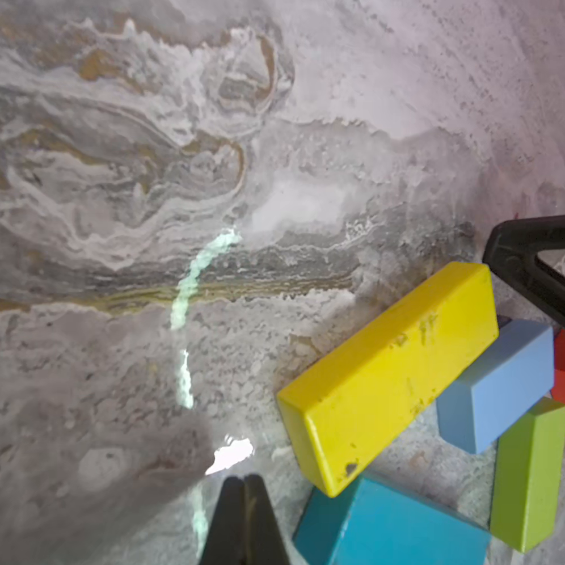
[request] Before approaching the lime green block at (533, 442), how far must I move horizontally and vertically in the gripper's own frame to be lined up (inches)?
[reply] Right: 5.1 inches, then down: 1.9 inches.
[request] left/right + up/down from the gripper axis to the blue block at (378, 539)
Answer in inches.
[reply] Right: 1.7 inches, then down: 1.3 inches.
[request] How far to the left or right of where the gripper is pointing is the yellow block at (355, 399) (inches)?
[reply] Right: 1.2 inches.
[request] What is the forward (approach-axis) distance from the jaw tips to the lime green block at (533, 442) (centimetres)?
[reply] About 5.8 centimetres.
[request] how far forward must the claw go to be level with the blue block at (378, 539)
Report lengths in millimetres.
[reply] About 9 millimetres.
